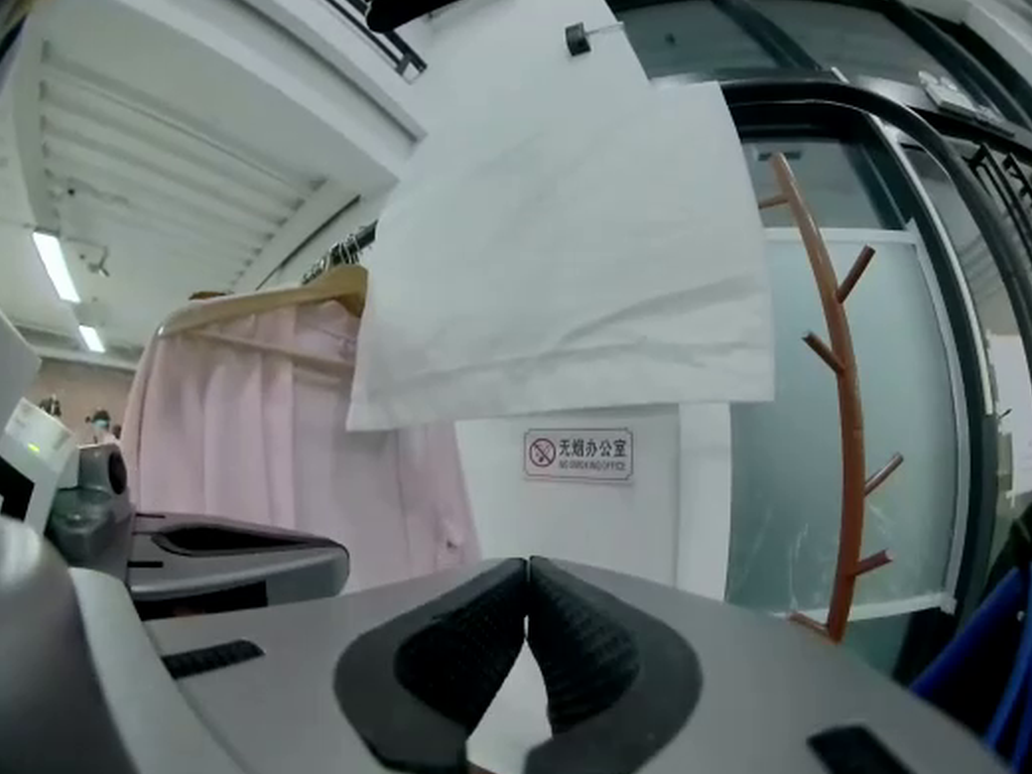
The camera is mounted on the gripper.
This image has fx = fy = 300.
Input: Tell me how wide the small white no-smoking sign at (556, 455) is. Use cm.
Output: 10.8 cm.
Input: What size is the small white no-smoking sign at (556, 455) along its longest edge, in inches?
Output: 9.4 in.
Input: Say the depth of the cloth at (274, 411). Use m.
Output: 0.288 m.
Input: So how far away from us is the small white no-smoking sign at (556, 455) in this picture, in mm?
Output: 662 mm.
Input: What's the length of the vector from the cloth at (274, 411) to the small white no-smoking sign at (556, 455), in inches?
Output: 20.7 in.
